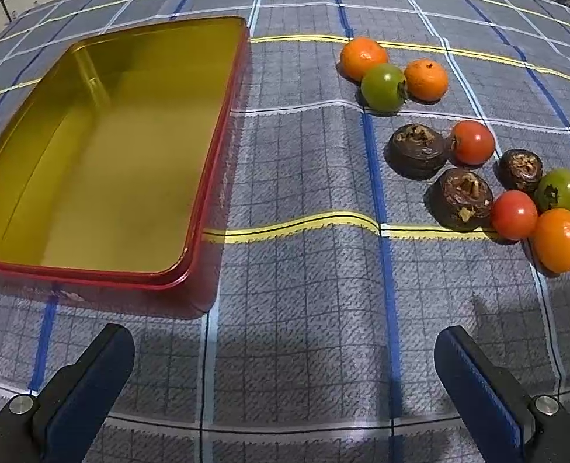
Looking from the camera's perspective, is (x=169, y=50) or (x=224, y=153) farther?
(x=169, y=50)

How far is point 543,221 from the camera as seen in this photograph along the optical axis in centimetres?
17.6

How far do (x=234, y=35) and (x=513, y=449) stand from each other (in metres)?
0.319

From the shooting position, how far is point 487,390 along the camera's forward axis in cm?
7.1

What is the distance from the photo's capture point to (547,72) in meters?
0.305

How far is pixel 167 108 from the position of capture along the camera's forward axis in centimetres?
27.1

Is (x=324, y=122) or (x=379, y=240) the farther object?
(x=324, y=122)

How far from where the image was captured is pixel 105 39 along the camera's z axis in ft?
0.860

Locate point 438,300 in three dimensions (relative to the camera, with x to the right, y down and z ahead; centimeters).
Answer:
(8.3, 3.8, 17.9)

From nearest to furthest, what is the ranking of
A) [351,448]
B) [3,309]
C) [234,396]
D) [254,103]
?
[351,448] < [234,396] < [3,309] < [254,103]

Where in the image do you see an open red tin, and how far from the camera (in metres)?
(96,155), 0.249 metres

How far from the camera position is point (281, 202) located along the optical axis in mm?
214

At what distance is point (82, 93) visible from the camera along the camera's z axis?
293 millimetres

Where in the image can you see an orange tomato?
(557, 239)

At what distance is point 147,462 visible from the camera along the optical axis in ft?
0.457

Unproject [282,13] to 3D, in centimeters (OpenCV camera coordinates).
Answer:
(-0.3, -25.4, 36.3)

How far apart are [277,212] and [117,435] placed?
154 mm

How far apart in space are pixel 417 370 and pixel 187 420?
4.51 inches

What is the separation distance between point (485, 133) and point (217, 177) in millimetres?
177
